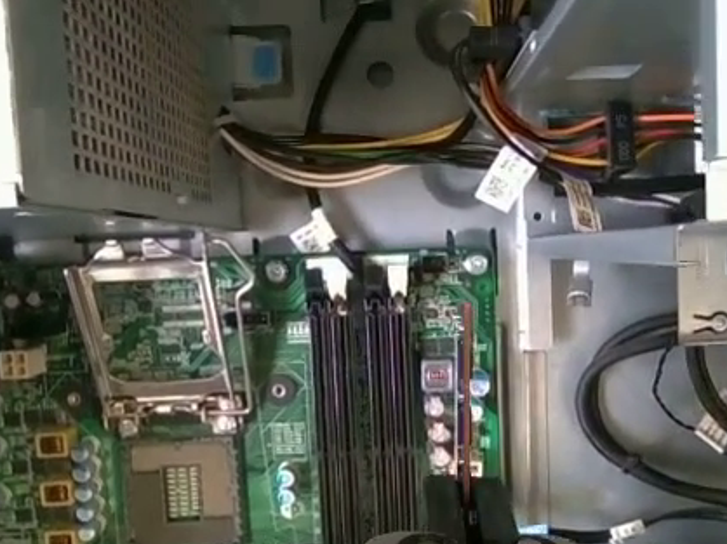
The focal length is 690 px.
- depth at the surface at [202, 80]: 0.220 meters
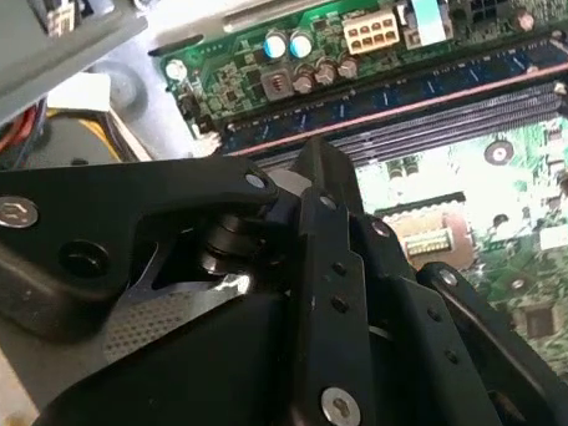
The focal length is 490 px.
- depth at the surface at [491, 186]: 0.214 meters
